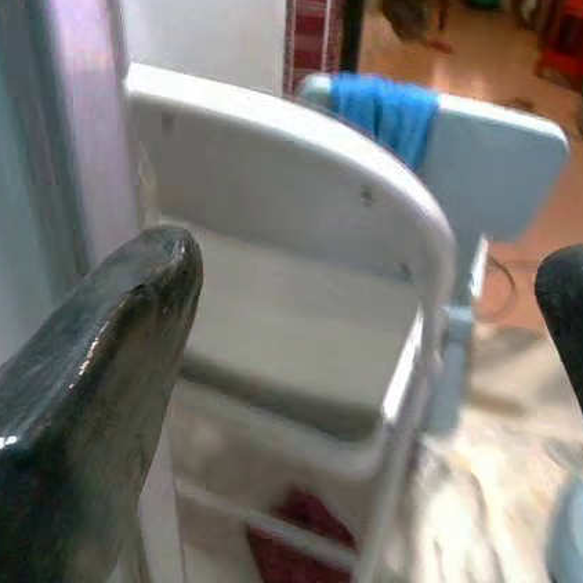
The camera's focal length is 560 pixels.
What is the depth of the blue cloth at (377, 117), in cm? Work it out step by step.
Physical span ≈ 13.5 cm
Endpoints: (327, 104), (430, 132)
Span in the image = sqrt((430 - 327)^2 + (132 - 104)^2) = 107 px
Distance from the camera = focal length * physical span / span in the image = 560 * 13.5 / 107 = 70.7 cm
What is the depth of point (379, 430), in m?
0.557
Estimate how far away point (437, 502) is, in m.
0.925
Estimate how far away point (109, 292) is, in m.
0.073
